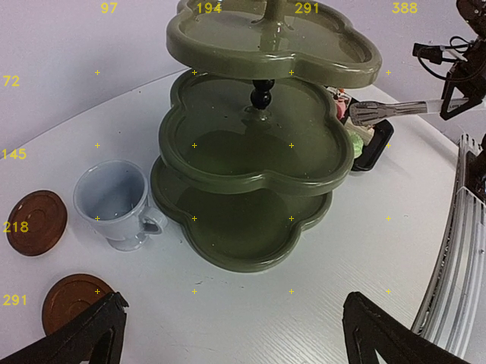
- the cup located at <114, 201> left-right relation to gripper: Left
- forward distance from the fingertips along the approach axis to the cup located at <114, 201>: 206 millimeters
